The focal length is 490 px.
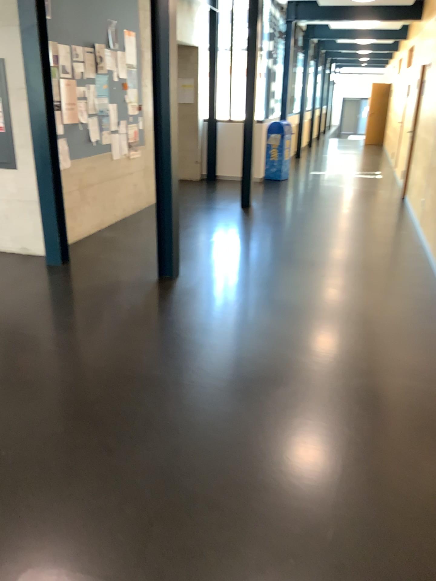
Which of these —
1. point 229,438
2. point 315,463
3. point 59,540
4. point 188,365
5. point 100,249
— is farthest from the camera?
point 100,249

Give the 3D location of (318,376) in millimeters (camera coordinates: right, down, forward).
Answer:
(591, 543, 2850)

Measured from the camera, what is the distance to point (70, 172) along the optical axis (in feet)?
15.9

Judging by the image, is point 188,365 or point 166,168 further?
point 166,168

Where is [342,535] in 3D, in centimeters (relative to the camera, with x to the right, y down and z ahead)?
(47, 94, 181)

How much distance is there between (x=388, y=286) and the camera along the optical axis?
425 centimetres

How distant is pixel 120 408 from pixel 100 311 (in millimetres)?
1268

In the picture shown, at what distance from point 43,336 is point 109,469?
4.64 ft

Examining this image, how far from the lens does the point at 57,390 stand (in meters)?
2.65

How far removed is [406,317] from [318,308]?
65 cm

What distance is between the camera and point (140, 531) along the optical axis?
181 centimetres

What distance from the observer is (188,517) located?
188 centimetres

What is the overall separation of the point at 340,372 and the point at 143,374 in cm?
117

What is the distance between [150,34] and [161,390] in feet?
9.01

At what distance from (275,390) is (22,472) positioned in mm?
1333

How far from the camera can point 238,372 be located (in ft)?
9.49

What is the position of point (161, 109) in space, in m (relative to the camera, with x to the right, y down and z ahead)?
(-0.45, -1.41, 3.92)

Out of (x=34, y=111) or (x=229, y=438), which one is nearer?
(x=229, y=438)

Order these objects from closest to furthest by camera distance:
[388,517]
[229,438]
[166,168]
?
[388,517]
[229,438]
[166,168]

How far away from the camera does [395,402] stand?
262cm

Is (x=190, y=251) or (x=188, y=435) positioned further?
(x=190, y=251)

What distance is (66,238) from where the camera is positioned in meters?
4.66

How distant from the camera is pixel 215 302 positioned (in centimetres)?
386
